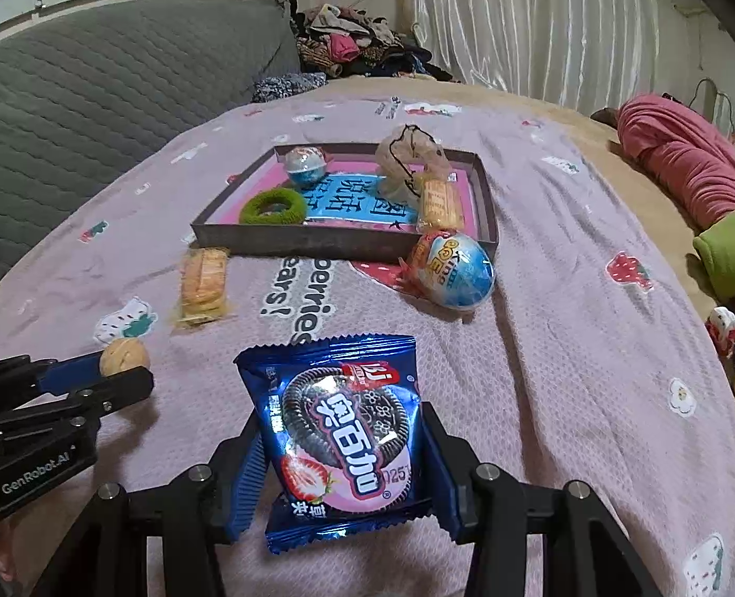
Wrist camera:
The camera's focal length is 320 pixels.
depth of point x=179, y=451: 15 centimeters
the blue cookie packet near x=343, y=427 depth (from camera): 9 centimeters
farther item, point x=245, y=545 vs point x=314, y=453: point x=245, y=545
